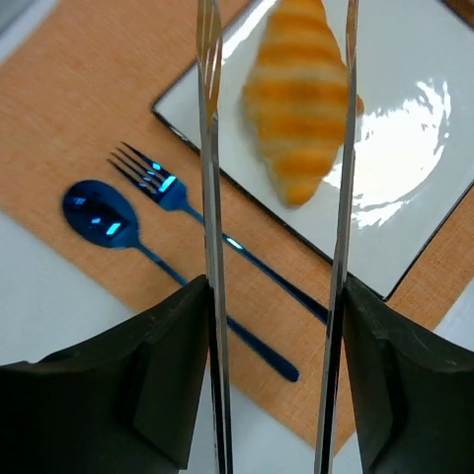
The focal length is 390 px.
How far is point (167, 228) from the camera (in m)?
0.28
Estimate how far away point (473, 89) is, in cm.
29.5
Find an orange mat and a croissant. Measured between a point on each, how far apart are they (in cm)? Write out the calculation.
Orange mat: at (74, 110), depth ≈ 27.0 cm
Croissant: at (300, 99), depth ≈ 24.2 cm
Difference in the image plane ≈ 15.9 cm
Depth difference = 27.0 - 24.2 = 2.8 cm
Straight-line distance = √(difference in the image plane² + depth difference²) = √(15.9² + 2.8²) = 16.1 cm
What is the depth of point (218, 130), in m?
0.27
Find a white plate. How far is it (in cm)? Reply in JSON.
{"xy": [438, 118], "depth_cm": 29.3}
